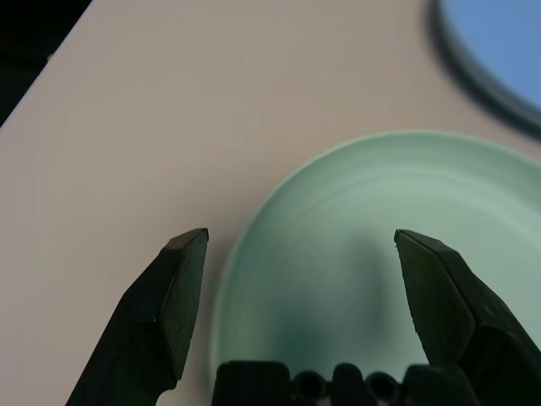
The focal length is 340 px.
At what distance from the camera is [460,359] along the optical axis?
0.250ft

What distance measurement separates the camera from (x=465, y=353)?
0.246ft

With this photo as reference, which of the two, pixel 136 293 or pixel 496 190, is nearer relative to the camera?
pixel 136 293

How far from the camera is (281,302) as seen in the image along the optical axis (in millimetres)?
155

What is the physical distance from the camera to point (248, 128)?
0.19 meters

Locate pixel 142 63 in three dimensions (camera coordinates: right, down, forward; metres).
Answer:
(-0.082, -0.091, 0.211)

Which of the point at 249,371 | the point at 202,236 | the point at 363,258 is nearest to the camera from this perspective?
the point at 249,371

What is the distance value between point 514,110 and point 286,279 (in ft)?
0.53

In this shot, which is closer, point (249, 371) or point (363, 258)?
point (249, 371)

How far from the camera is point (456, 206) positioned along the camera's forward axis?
0.17 m

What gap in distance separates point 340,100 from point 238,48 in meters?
0.08

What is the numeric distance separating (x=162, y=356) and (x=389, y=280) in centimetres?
11.6

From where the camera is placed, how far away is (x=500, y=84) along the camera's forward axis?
18.3cm

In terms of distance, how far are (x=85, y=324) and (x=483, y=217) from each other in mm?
203

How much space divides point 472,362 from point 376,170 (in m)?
0.12

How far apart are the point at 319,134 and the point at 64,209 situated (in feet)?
0.47

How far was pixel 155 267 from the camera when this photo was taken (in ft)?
0.30

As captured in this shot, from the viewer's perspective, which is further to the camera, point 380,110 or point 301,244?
point 380,110

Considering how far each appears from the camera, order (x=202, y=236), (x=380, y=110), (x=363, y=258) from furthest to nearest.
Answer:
(x=380, y=110) → (x=363, y=258) → (x=202, y=236)

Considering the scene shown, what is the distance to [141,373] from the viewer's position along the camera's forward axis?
7.2cm

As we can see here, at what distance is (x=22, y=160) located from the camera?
183mm

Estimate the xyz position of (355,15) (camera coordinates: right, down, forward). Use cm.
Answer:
(5.9, -13.3, 22.9)

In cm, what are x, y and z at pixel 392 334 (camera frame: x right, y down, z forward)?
(5.5, 5.8, 15.0)
